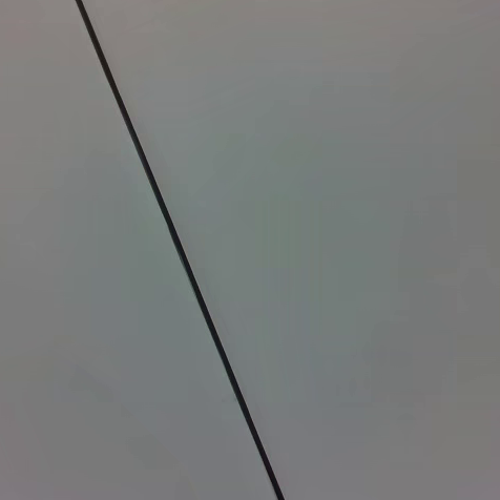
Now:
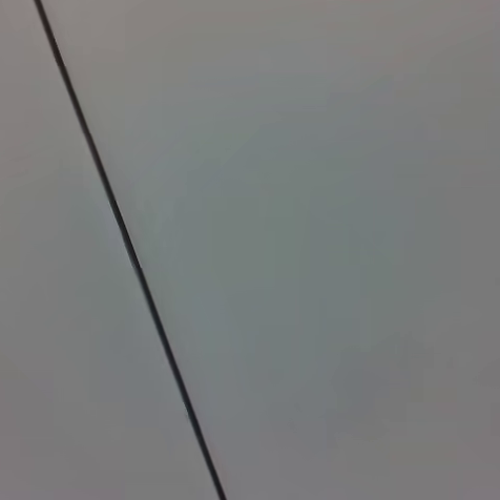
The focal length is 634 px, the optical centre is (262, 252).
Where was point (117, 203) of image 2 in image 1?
[163, 198]
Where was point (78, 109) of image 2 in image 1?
[124, 113]
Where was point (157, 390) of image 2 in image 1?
[206, 372]
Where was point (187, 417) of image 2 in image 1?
[235, 396]
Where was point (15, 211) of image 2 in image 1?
[69, 210]
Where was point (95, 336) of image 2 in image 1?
[147, 323]
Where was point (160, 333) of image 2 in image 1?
[207, 319]
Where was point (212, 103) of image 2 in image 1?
[249, 102]
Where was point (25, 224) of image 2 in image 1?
[79, 221]
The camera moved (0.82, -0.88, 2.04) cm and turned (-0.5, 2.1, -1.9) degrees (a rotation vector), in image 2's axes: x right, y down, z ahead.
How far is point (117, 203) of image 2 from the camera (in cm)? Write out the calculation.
In image 1: (163, 198)
Lens distortion: small
With the camera's turn undone = (163, 198) rotated by (0.5, -2.1, 1.9) degrees = (141, 188)
Parallax in x = 141 - 117 = 24 px
Pixels from centre = 141 - 262 = -121 px
Depth = (focal length · move right - pixels from centre · move ahead) / parallax = (634 · 0.82 - (-121) · 2.04) / 24 = (519.88 - (-246.84)) / 24 = 766.72 / 24 = 31.9 cm
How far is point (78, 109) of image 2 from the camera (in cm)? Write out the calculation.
In image 1: (124, 113)
Lens distortion: small
With the camera's turn undone = (124, 113) rotated by (0.5, -2.1, 1.9) degrees = (104, 101)
Parallax in x = 104 - 78 = 26 px
Pixels from centre = 104 - 262 = -158 px
Depth = (focal length · move right - pixels from centre · move ahead) / parallax = (634 · 0.82 - (-158) · 2.04) / 26 = (519.88 - (-322.32)) / 26 = 842.2 / 26 = 32.4 cm
